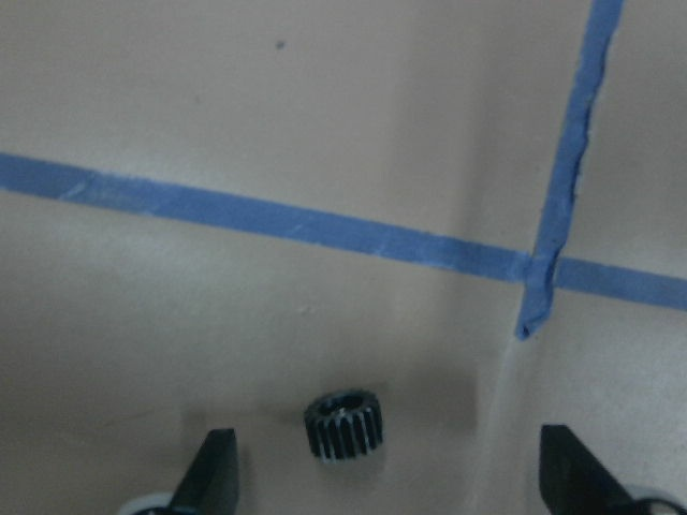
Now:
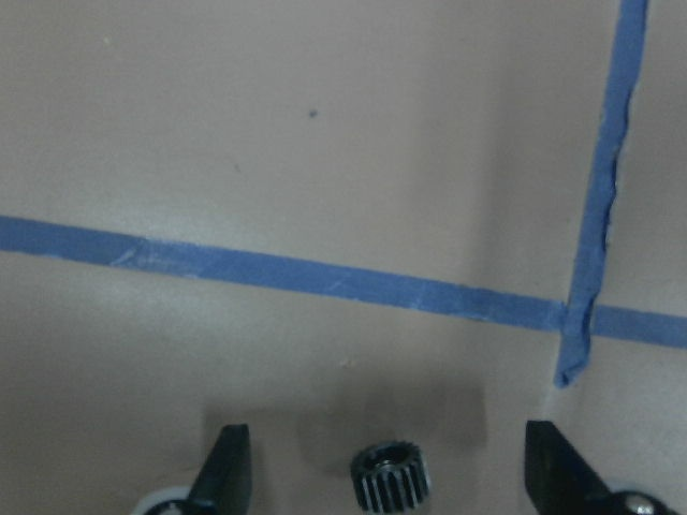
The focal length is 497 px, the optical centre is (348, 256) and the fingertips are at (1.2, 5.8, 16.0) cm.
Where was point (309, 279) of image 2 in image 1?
[270, 221]
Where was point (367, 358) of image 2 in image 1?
[327, 306]
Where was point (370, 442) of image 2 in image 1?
[327, 391]
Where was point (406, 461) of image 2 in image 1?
[360, 408]
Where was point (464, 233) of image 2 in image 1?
[431, 179]
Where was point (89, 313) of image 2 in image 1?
[36, 249]
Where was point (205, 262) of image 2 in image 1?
[161, 199]
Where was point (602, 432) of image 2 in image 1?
[560, 385]
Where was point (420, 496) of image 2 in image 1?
[373, 442]
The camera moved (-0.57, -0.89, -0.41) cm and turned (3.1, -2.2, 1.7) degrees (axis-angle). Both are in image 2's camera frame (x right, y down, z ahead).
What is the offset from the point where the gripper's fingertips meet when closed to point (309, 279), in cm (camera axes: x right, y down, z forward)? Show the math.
Match in image 1: (270, 221)
Lens distortion: small
Corrected for the turn = (270, 221) rotated by (-3.1, 2.2, -1.7) degrees = (289, 250)
Disparity in y = 250 - 279 = -29 px
Pixels from centre = 250 - 256 = -6 px
Depth = (focal length · move down - pixels from centre · move ahead) / disparity = (497 · (-0.89) - (-6) · (-0.41)) / (-29) = (-442.33 - 2.46) / (-29) = -444.79 / (-29) = 15.3 cm
Right of the camera = (x - centre x) · depth / focal length = (309 - 348) · 15.3 / 497 = -1.2 cm
Down from the camera = (y - centre y) · depth / focal length = (279 - 256) · 15.3 / 497 = 0.7 cm
From the fingertips = (right, down, depth) - fingertips = (-1.2, 0.7, 15.3) - (1.2, 5.8, 16.0) = (-2.4, -5.1, -0.7) cm
Is that point where the fingertips would close? no
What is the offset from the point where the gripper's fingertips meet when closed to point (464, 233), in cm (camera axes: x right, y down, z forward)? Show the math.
Match in image 1: (431, 179)
Lens distortion: small
Corrected for the turn = (431, 179) rotated by (-3.1, 2.2, -1.7) degrees = (448, 203)
Disparity in y = 203 - 233 = -30 px
Pixels from centre = 203 - 256 = -53 px
Depth = (focal length · move down - pixels from centre · move ahead) / disparity = (497 · (-0.89) - (-53) · (-0.41)) / (-30) = (-442.33 - 21.73) / (-30) = -464.06 / (-30) = 15.5 cm
Right of the camera = (x - centre x) · depth / focal length = (464 - 348) · 15.5 / 497 = 3.6 cm
Down from the camera = (y - centre y) · depth / focal length = (233 - 256) · 15.5 / 497 = -0.7 cm
From the fingertips = (right, down, depth) - fingertips = (3.6, -0.7, 15.5) - (1.2, 5.8, 16.0) = (2.4, -6.5, -0.5) cm
Is that point where the fingertips would close? no
